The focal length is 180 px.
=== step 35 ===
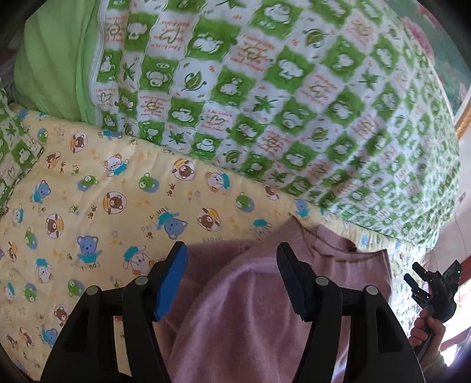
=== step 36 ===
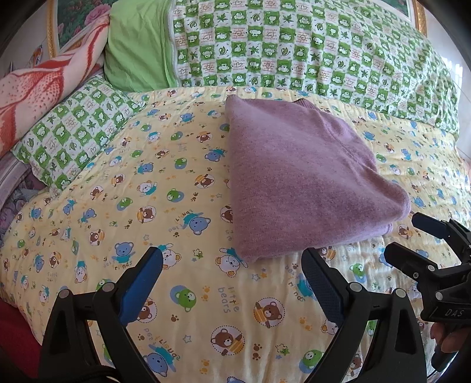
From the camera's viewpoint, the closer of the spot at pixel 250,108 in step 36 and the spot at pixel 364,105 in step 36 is the spot at pixel 250,108 in step 36.
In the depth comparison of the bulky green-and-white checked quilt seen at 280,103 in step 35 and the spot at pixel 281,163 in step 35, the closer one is the bulky green-and-white checked quilt seen at 280,103 in step 35.
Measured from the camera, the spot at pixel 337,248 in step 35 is 0.276 m away.
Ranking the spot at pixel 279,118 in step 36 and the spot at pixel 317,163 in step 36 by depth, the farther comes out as the spot at pixel 279,118 in step 36.
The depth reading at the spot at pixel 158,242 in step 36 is 0.208 m.
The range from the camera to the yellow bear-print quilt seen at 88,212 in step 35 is 0.166 m.
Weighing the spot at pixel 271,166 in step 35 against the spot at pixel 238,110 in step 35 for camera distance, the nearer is the spot at pixel 238,110 in step 35.
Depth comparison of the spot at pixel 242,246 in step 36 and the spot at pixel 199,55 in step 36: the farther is the spot at pixel 199,55 in step 36.
